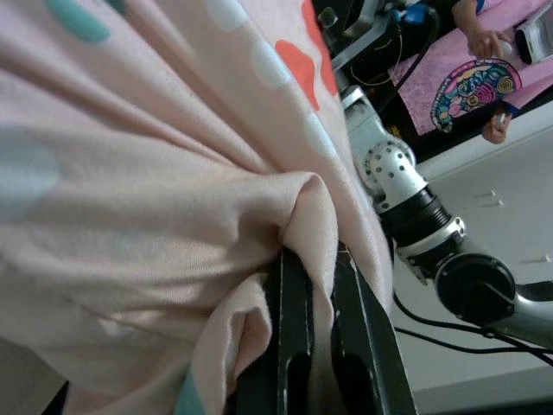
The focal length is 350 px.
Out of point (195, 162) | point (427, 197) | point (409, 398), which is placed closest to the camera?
point (409, 398)

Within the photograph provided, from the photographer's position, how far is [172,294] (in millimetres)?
77

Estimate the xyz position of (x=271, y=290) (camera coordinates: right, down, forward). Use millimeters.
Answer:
(-1, 18, 74)

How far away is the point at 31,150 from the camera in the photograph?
0.064m

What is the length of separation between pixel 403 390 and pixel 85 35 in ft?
0.290

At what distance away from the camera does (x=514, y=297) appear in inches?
12.58

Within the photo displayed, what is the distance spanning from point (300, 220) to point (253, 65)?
0.040 metres

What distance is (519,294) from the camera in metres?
0.326

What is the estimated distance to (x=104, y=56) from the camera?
0.072 metres

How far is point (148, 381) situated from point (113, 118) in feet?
0.196

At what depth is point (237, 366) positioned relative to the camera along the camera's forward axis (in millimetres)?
64

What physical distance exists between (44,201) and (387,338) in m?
0.069

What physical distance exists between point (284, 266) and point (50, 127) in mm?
54

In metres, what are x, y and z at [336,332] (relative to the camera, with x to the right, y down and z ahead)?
(0.012, 0.025, 0.070)

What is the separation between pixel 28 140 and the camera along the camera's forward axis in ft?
0.210

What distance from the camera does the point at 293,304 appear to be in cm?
7.1

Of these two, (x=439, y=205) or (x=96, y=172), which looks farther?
(x=439, y=205)

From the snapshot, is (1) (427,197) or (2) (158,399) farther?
(1) (427,197)

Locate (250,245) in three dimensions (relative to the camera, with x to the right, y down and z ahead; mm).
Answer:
(-7, 10, 84)

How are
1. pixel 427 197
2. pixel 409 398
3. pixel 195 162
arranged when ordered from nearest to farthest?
1. pixel 409 398
2. pixel 195 162
3. pixel 427 197

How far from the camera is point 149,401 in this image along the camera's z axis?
7.8cm

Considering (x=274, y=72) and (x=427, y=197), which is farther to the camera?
(x=427, y=197)

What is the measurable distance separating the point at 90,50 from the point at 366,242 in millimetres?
81
